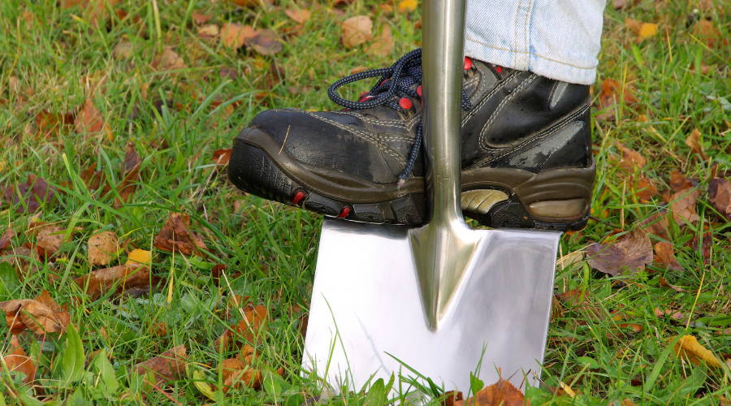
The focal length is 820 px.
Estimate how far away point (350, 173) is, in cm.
64.6
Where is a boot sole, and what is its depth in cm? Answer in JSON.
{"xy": [410, 200], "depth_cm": 66.7}
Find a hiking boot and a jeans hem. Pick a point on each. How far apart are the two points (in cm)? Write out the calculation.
Hiking boot: at (391, 160), depth ≈ 65.7 cm
Jeans hem: at (533, 63), depth ≈ 66.0 cm
Offset across the image ≈ 13.8 cm
Depth offset = 66.0 - 65.7 = 0.3 cm
Distance = √(offset across the image² + depth offset²) = √(13.8² + 0.3²) = 13.8 cm
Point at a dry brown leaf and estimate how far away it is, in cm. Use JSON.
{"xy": [114, 279], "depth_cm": 69.3}
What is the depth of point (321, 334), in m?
0.62
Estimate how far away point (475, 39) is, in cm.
66.1
